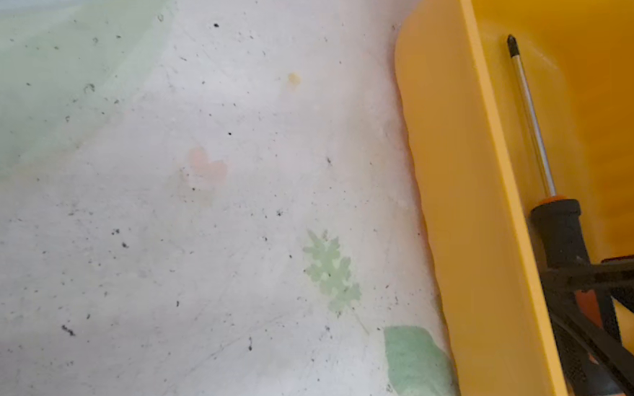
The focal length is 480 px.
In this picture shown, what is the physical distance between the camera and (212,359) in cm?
17.6

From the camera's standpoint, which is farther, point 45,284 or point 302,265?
point 302,265

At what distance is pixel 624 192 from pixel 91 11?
29.8cm

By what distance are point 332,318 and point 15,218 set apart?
11.7 cm

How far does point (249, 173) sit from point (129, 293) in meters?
0.06

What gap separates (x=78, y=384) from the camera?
158mm

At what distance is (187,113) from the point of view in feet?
0.64

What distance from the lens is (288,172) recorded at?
0.21 m

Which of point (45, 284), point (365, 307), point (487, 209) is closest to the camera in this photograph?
point (45, 284)

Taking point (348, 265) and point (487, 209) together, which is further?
point (348, 265)

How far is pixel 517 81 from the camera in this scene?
0.29 m

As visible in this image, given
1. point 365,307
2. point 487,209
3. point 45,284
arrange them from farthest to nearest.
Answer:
point 365,307
point 487,209
point 45,284

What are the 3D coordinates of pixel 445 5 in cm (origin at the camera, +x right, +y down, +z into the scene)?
(5.5, -7.6, 20.3)

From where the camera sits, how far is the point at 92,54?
0.19 meters

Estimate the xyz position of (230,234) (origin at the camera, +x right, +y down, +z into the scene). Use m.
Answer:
(-0.033, 0.013, 0.190)

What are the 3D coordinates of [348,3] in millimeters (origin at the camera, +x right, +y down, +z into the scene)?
(16, -92, 245)

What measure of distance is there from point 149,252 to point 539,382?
0.475 ft

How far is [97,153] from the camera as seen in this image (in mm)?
178

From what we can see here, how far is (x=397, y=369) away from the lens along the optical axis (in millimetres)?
206

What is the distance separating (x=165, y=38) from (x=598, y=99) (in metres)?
0.26

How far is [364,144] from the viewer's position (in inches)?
8.97

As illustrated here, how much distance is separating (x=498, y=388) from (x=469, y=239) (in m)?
0.06
